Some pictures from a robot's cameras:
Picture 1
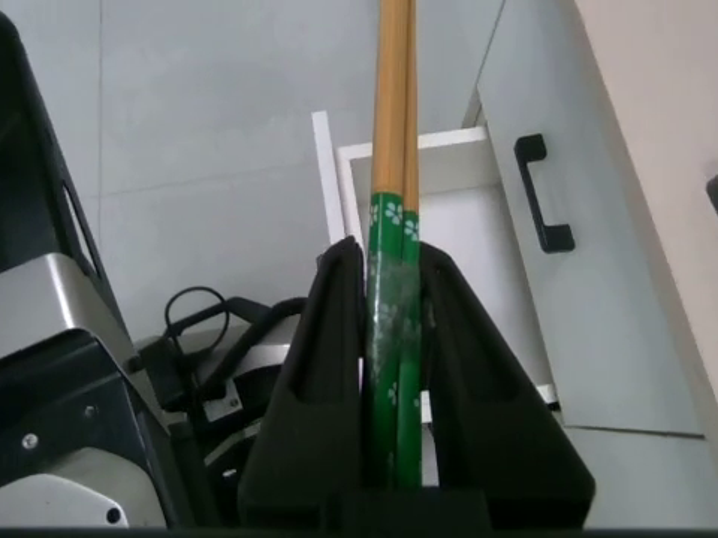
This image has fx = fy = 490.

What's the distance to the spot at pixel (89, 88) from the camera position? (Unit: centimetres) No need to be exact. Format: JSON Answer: {"answer_cm": 123}
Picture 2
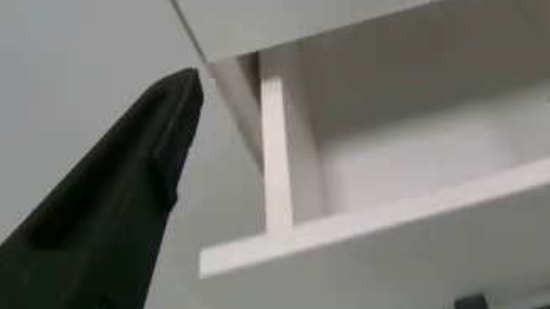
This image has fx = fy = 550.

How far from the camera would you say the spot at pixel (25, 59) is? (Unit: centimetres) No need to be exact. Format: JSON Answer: {"answer_cm": 44}
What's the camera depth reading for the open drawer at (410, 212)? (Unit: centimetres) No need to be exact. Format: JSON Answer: {"answer_cm": 30}
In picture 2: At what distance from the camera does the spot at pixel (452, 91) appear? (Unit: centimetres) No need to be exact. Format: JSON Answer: {"answer_cm": 58}
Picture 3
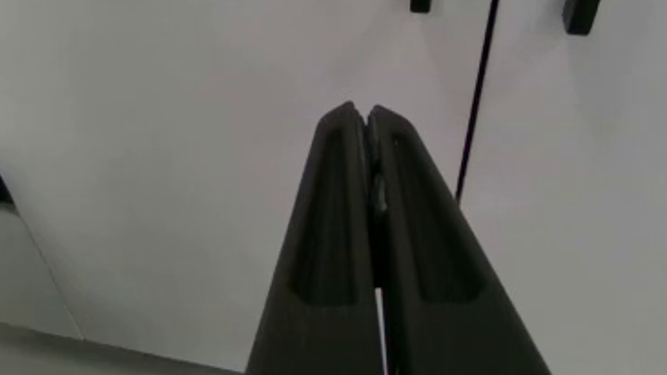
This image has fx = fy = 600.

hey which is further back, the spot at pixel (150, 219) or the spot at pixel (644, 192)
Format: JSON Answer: {"answer": "spot at pixel (150, 219)"}
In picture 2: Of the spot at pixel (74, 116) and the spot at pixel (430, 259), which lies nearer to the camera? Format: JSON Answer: {"answer": "spot at pixel (430, 259)"}
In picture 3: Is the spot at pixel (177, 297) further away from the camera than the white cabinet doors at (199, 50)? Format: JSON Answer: {"answer": true}
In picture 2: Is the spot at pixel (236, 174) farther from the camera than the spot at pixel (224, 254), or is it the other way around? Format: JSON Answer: {"answer": "spot at pixel (236, 174)"}
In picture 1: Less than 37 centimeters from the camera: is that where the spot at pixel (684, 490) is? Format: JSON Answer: {"answer": true}
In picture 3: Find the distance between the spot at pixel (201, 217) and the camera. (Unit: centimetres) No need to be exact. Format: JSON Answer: {"answer_cm": 50}
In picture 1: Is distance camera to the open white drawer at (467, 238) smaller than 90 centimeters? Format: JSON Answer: {"answer": true}
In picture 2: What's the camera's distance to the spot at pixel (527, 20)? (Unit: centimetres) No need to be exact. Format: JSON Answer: {"answer_cm": 61}
